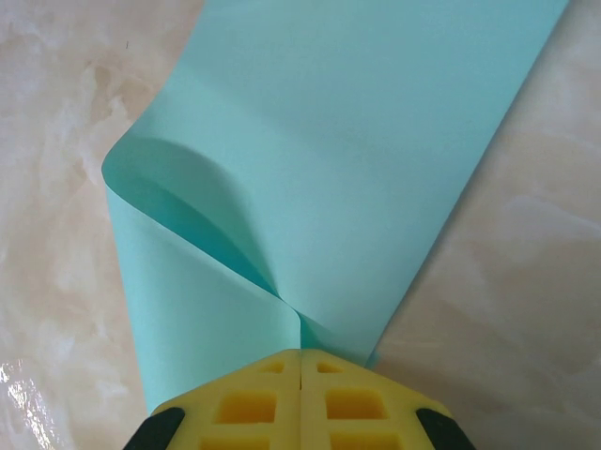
dist the spot at pixel <340, 293> to the spot at pixel <469, 413>?
[a] 6.3 cm
[b] 1.4 cm
[c] 2.3 cm
[d] 3.8 cm
[d] 3.8 cm
the spot at pixel <121, 149> further from lens than the spot at pixel <524, 422>
[a] No
[b] Yes
[b] Yes
Tell me how far into the scene the spot at pixel <340, 293> sits, measured from the camera.
[a] 19.7 cm
[b] 4.4 cm
[c] 9.3 cm
[d] 2.1 cm
[c] 9.3 cm
Say whether the spot at pixel <376, 112> sits closer to the lens than the spot at pixel <179, 400> does.
[a] No
[b] Yes
[a] No
What depth does the camera see the spot at pixel <469, 413> at?
[a] 8.0 cm
[b] 5.2 cm
[c] 2.2 cm
[d] 3.4 cm
[a] 8.0 cm
Along the viewing direction, how far away is the spot at pixel <504, 319>?
[a] 14.3 cm
[b] 26.5 cm
[c] 7.8 cm
[d] 48.8 cm
[c] 7.8 cm
